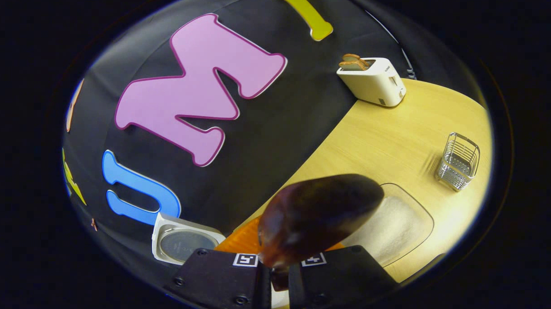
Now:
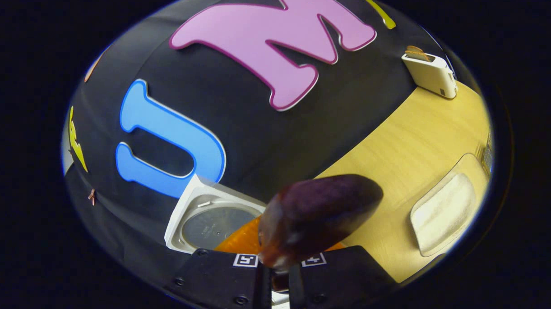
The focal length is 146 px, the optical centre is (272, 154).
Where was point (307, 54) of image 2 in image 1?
[209, 118]
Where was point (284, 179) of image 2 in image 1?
[231, 209]
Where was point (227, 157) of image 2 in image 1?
[179, 200]
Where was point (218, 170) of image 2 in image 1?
[177, 209]
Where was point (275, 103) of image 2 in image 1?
[197, 162]
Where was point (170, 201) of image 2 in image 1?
[149, 227]
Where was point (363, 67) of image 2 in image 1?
[275, 107]
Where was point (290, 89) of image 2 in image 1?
[205, 151]
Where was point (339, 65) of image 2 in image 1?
[245, 115]
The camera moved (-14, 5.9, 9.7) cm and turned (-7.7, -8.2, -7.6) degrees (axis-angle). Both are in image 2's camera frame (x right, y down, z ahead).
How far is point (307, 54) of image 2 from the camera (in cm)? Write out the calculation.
In image 1: (209, 118)
Lens distortion: too large to triangulate
Depth by eye: about 19.5 cm
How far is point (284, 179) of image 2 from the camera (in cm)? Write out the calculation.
In image 1: (231, 209)
Lens distortion: too large to triangulate
Depth by eye: about 44.0 cm
